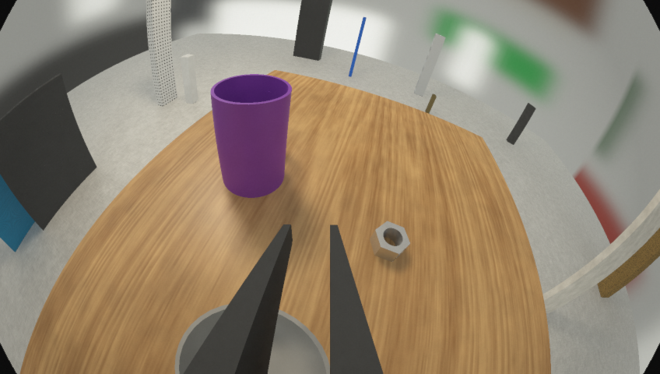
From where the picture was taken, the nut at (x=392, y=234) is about 0.217 meters away.
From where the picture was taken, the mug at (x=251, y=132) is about 0.171 meters away.
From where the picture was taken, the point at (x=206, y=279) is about 0.157 meters away.
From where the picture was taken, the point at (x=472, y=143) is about 0.439 meters away.
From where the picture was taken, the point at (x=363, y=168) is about 0.293 meters away.
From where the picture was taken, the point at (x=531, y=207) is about 1.503 meters away.
